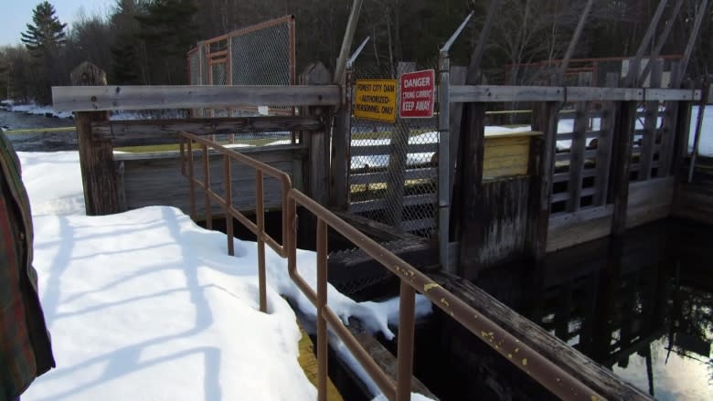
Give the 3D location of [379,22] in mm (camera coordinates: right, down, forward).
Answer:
(1376, -10522, 30828)

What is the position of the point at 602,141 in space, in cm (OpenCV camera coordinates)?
(445, -107, 944)

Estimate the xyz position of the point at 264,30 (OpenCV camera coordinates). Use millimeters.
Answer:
(-1330, -2461, 7559)

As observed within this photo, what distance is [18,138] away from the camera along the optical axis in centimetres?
1717

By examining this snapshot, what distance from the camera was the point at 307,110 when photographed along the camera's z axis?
21.8ft

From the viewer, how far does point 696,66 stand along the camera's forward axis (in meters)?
21.6

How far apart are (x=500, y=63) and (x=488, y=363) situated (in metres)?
27.4

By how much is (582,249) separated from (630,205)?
6.09 ft

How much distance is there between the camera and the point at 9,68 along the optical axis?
253 feet

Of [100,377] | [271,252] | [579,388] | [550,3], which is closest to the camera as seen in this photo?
[579,388]

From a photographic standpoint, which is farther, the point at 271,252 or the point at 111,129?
the point at 111,129

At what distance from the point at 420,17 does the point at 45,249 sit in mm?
31074

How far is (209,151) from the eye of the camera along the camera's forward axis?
6.74 m

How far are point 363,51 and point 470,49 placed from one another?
20.9ft

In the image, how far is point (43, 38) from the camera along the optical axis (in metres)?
71.8

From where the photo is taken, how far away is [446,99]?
5.25 m

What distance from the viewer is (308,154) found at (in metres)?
6.83

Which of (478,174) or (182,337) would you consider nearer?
(182,337)

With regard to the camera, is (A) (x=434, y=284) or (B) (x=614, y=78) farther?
(B) (x=614, y=78)

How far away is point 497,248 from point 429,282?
666 cm

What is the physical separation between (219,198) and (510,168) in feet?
16.8

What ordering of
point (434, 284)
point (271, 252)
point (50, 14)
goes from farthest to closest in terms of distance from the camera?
point (50, 14), point (271, 252), point (434, 284)

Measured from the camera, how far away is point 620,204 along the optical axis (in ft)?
31.8
